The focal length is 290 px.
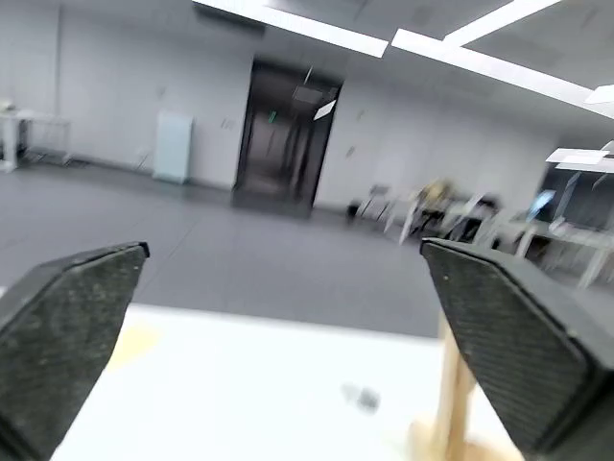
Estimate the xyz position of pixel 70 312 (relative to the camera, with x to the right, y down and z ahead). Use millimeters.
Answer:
(-50, 16, 64)

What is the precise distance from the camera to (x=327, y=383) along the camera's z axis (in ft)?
1.32

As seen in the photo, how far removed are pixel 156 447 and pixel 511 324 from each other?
0.34m

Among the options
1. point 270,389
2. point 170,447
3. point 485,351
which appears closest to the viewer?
point 485,351

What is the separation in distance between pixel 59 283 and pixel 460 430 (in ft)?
1.18

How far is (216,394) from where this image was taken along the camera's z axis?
35.1 centimetres

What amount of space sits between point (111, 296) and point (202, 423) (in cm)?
30.2

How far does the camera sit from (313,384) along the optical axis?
1.299ft

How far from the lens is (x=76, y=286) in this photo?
6.6 cm

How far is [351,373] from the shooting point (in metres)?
0.43

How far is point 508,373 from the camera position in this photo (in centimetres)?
6.2

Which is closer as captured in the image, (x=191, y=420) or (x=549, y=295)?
(x=549, y=295)

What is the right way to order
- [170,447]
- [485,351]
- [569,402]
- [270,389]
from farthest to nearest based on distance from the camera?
1. [270,389]
2. [170,447]
3. [485,351]
4. [569,402]

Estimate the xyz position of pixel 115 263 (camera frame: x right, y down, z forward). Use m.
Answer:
(-0.051, 0.007, 0.081)

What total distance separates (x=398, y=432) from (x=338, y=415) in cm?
7.4

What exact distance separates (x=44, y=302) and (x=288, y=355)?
0.42 meters

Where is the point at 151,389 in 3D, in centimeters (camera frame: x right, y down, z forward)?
(-17.2, 17.5, 33.8)

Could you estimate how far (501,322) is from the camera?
0.06 m

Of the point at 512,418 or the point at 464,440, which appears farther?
the point at 464,440

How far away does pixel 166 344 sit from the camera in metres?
0.41

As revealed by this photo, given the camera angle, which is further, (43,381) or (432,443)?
(432,443)

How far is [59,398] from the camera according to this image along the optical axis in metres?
0.06

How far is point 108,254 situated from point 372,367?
45.4 centimetres
